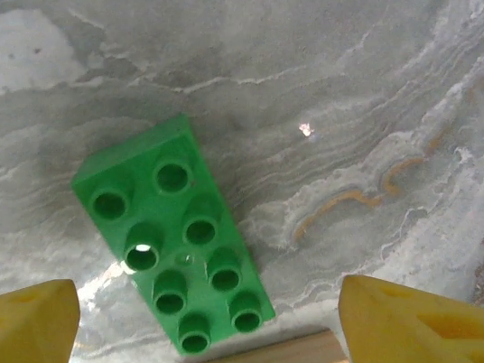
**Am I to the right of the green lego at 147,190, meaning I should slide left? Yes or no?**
yes

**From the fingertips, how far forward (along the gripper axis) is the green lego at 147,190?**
7 mm

